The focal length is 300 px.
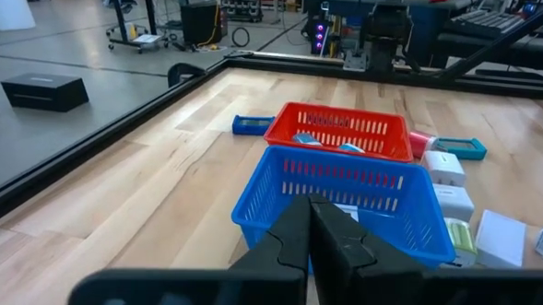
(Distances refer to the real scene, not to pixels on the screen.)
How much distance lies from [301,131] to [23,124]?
275.8 centimetres

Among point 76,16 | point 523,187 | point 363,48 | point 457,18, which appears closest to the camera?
point 523,187

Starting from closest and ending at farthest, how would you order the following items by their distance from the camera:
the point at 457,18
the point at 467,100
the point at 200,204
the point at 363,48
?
1. the point at 200,204
2. the point at 467,100
3. the point at 363,48
4. the point at 457,18

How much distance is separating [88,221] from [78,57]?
4491mm

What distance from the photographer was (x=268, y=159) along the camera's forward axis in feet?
0.965

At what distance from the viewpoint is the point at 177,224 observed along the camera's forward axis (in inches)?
11.40

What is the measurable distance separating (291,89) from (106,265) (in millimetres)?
463

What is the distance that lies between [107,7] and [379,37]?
21.982 feet

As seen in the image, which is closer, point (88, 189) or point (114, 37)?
point (88, 189)

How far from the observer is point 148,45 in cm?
423.3

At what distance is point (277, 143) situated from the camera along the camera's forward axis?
1.031 feet

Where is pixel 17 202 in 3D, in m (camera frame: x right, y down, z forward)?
(-0.257, 0.051, 0.308)

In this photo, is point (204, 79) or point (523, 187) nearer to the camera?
point (523, 187)

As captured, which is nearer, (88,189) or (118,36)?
(88,189)

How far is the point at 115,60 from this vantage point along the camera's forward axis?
383.9cm

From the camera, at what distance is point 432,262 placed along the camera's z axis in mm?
188

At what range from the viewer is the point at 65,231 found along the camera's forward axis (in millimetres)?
279

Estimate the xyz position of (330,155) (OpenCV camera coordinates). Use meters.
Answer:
(0.058, 0.003, 0.291)

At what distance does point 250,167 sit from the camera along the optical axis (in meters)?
0.374

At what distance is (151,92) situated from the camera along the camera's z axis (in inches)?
115.72

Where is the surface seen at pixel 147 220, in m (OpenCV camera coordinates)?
(-0.121, 0.066, 0.293)

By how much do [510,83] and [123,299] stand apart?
2.653 ft

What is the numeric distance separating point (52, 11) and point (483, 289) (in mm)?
7161
